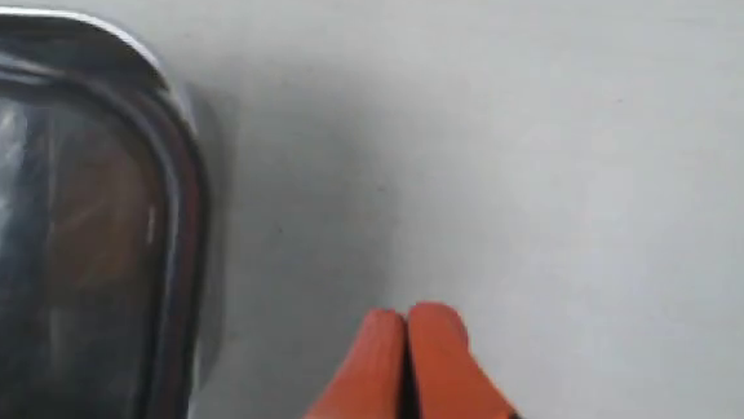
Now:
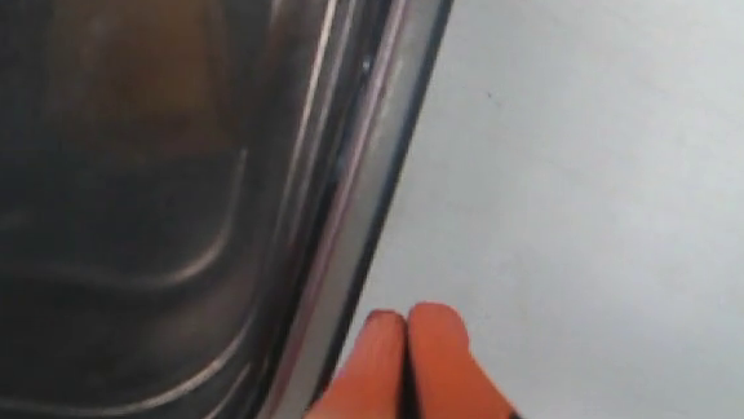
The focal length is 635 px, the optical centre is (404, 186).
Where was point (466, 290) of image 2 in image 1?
hidden
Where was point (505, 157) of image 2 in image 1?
[413, 217]
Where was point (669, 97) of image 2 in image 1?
[543, 133]
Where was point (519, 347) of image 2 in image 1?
hidden
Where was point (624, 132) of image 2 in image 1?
[511, 172]
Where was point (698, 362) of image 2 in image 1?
[659, 363]
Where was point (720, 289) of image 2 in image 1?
[656, 289]
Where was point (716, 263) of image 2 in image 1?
[643, 266]
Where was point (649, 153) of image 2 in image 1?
[540, 184]
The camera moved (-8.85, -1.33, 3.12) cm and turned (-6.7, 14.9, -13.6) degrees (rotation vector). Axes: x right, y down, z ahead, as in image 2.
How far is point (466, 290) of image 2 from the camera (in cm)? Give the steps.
In image 1: hidden, so can't triangulate
Estimated depth ≈ 20.5 cm
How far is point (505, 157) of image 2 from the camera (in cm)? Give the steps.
In image 1: (413, 217)
Lens distortion: small
Corrected for the turn = (413, 217) rotated by (6.7, -14.9, 13.6) degrees = (247, 124)
Parallax in x = 247 - 505 = -258 px
Pixels from centre = 247 - 404 = -157 px
Depth = (focal length × move right - pixels from centre × move ahead) / parallax = (635 × (-8.85) - (-157) × 3.12) / (-258) = (-5619.75 - (-489.84)) / (-258) = -5129.91 / (-258) = 19.9 cm
